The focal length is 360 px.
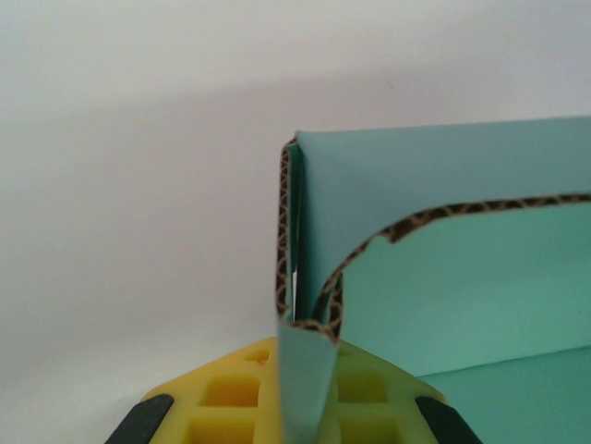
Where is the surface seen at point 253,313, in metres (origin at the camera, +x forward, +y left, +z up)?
(0.197, 0.021, -0.049)

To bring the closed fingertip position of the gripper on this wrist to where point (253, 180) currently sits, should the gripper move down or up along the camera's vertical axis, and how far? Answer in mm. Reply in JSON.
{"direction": "up", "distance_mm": 60}

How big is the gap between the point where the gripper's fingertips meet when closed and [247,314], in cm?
10.7

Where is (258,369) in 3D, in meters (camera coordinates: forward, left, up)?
(0.073, 0.007, -0.030)

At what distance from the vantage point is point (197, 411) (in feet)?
0.197

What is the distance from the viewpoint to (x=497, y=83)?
288mm

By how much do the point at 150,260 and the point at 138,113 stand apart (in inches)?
3.64

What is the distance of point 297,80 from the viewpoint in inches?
9.89

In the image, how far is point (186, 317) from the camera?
0.189 metres

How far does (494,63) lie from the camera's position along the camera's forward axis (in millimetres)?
295

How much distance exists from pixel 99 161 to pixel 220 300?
0.347 ft

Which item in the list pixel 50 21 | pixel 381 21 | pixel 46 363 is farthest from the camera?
pixel 381 21

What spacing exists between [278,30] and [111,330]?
0.225 meters

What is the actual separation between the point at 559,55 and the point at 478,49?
0.081m

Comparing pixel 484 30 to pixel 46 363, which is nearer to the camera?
pixel 46 363

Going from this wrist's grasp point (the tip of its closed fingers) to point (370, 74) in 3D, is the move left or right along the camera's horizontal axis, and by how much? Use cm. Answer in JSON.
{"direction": "right", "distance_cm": 5.6}

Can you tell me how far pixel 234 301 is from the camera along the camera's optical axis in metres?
0.197

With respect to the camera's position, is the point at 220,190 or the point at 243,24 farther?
the point at 243,24

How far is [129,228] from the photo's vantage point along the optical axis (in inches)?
7.80

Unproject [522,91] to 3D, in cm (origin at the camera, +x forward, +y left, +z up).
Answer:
(29.1, -18.7, 10.6)

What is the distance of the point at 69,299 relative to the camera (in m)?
0.181

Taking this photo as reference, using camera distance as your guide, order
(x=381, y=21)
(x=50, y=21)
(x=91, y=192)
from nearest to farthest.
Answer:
1. (x=91, y=192)
2. (x=50, y=21)
3. (x=381, y=21)

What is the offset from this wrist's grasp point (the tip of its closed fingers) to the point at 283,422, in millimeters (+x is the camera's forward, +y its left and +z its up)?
(-34, 3, 2)

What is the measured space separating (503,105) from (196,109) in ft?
0.768

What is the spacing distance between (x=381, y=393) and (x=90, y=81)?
0.787ft

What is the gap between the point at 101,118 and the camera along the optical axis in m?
0.215
